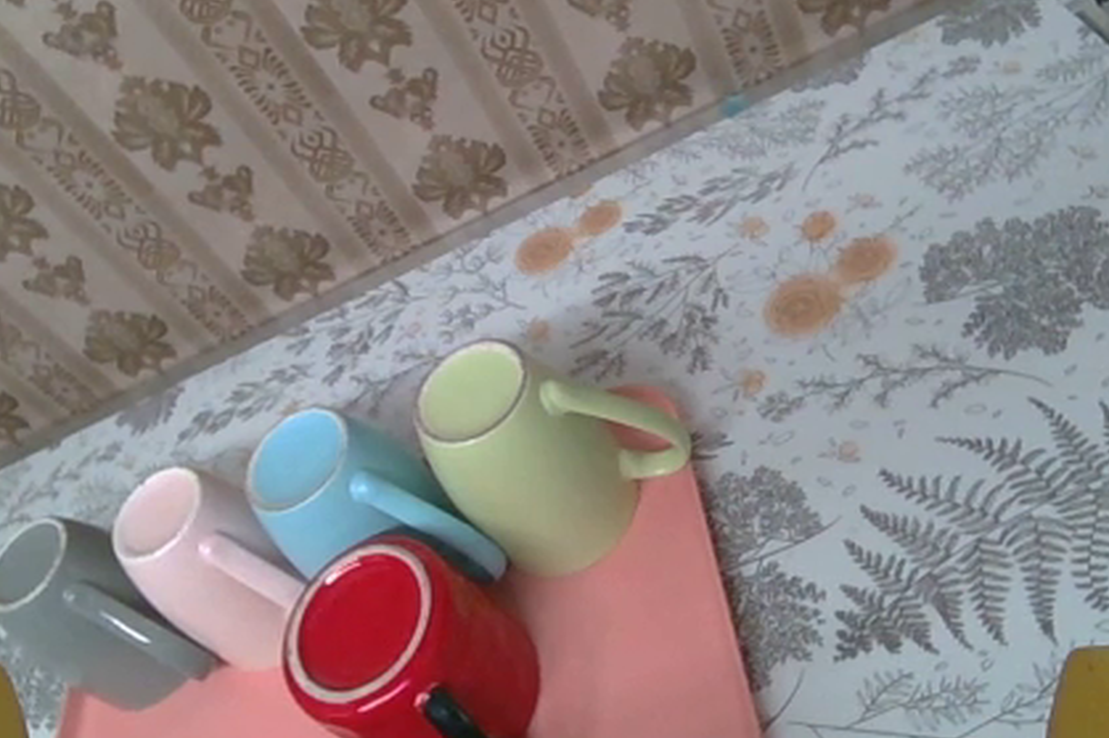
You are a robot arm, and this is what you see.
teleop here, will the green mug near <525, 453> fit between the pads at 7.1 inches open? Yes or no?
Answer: yes
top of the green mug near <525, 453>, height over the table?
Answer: ~4.2 inches
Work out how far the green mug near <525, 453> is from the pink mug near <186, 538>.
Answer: ~6.7 inches
